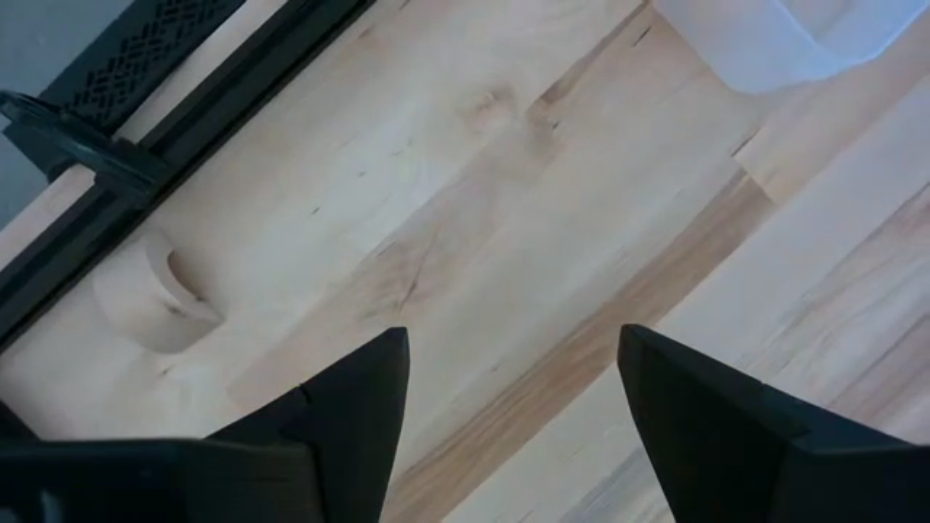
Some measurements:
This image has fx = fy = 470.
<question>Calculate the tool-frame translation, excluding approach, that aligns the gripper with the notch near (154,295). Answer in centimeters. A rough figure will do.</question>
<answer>The gripper should go 16 centimeters to the left and 3 centimeters down.</answer>
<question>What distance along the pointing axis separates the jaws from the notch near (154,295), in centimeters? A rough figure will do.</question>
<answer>Close to 11 centimeters.</answer>
